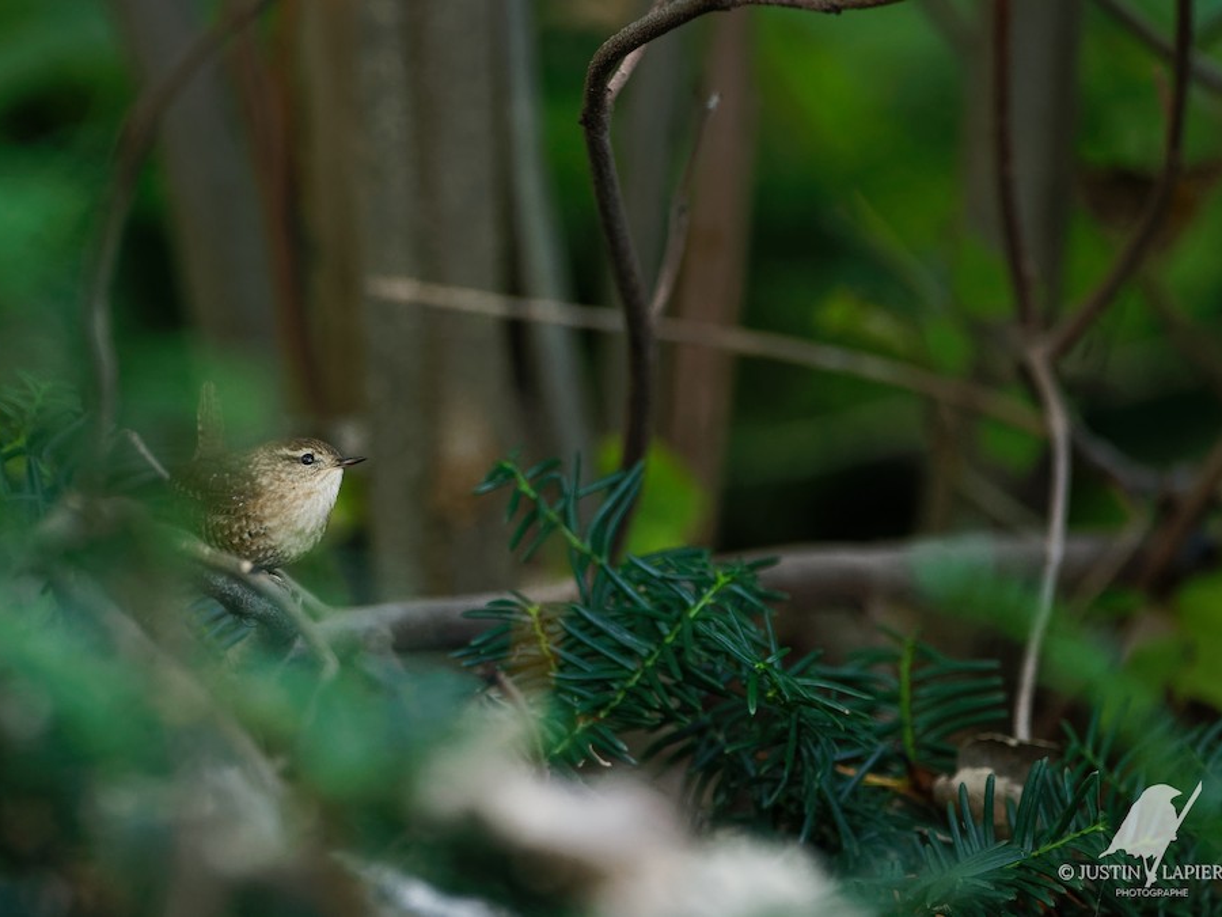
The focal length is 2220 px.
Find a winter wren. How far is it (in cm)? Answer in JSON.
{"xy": [264, 497], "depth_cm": 95.4}
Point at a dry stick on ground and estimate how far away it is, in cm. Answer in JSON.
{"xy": [786, 575], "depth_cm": 118.0}
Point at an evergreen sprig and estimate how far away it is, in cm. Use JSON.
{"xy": [712, 675], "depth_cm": 88.0}
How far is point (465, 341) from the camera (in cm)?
146.2
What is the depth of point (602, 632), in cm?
88.2
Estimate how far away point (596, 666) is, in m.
0.873
